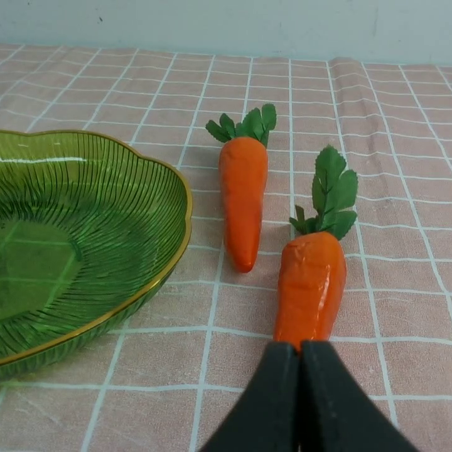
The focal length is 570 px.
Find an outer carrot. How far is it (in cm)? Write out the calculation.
Pixel: (314, 261)
Opposite edges: (288, 244), (343, 253)
Size in pixels = sqrt((343 - 288)**2 + (253 - 244)**2) = 56 px
Physical size ~ 3.3 cm
Distance = focal length * physical size / size in pixels = 570 * 3.3 / 56 = 33.6 cm
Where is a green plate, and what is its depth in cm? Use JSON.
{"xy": [29, 225], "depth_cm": 39.1}
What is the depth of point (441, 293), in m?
0.357
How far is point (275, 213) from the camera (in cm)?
42.5
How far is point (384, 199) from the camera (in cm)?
45.2
